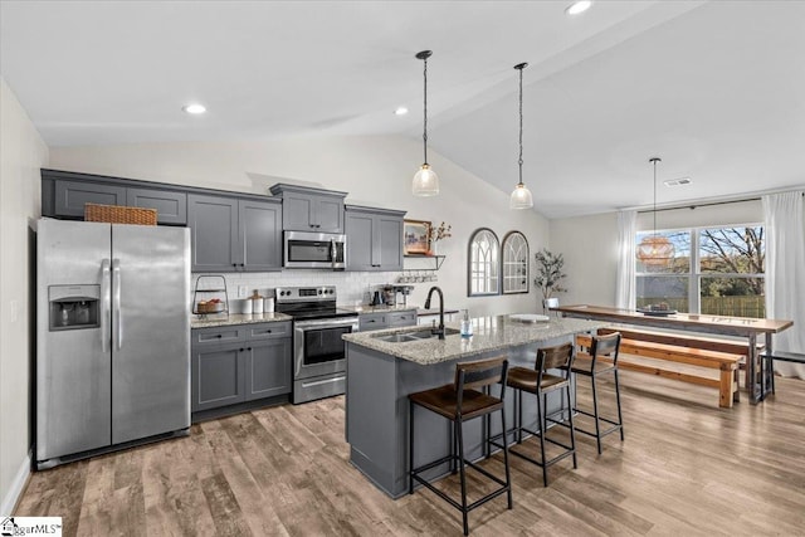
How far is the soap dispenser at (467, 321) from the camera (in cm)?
313.3
